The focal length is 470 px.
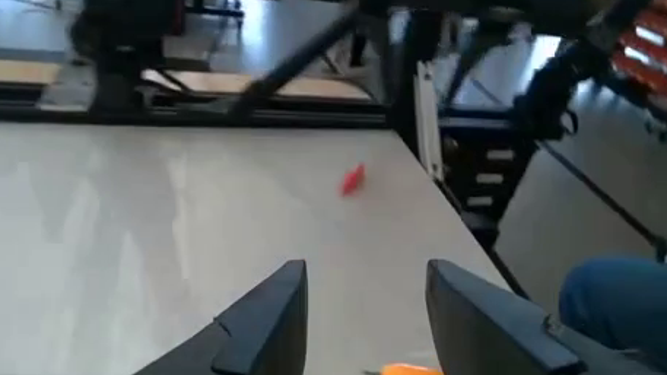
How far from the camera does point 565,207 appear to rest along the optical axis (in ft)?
7.42

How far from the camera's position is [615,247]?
2.05 m

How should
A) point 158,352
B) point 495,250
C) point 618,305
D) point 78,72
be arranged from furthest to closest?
point 618,305 → point 78,72 → point 495,250 → point 158,352

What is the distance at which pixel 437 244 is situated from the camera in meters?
0.47

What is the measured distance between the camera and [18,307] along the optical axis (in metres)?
0.33

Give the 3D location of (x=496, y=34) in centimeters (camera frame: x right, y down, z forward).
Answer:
(10.8, -10.2, 32.0)

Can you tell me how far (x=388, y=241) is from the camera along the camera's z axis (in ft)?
1.51

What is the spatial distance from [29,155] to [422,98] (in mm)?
451

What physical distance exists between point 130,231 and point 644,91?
3.73m

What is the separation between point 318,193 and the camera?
20.13 inches

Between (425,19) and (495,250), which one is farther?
(425,19)

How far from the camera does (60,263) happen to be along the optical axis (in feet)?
1.21

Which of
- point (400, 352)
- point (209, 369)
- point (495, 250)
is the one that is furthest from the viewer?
point (495, 250)

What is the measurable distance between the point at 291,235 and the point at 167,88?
284mm

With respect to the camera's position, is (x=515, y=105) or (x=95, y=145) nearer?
(x=95, y=145)

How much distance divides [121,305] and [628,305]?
85.2 centimetres

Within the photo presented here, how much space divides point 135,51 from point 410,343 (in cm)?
43.0

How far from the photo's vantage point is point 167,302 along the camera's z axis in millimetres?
355

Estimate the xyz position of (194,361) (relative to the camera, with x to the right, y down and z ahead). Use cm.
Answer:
(-1.8, 2.3, 6.1)

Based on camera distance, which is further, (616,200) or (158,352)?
(616,200)

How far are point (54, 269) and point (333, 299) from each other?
222 millimetres

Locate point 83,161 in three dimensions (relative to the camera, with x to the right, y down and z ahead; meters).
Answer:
(-0.260, -0.027, 0.487)

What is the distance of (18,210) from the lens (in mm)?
408
